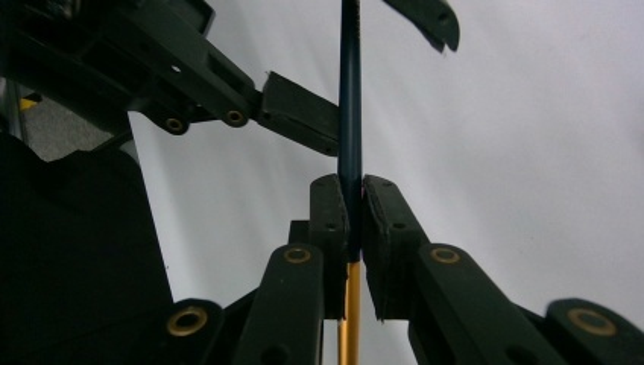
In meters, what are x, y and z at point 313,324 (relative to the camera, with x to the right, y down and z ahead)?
(-0.001, 0.022, 0.051)

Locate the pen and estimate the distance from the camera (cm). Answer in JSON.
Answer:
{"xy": [350, 114], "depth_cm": 8.7}

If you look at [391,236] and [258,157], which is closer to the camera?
[391,236]

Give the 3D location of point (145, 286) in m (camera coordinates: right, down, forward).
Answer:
(-0.128, 0.076, 0.238)

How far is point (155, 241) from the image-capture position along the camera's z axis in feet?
0.834

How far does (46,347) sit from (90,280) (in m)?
0.045

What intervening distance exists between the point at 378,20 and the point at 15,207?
0.285 metres

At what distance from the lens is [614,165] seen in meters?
0.169

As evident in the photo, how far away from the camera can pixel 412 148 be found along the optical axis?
0.628ft

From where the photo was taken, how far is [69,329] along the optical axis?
22.0 centimetres

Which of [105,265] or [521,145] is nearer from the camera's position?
[521,145]

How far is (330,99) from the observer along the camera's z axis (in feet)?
0.680

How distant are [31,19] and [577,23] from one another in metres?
0.248

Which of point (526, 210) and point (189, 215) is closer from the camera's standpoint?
point (526, 210)

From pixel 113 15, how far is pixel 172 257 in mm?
155

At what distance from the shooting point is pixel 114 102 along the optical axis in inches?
4.21

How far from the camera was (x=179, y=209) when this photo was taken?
21.3 cm

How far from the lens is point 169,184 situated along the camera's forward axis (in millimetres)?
218
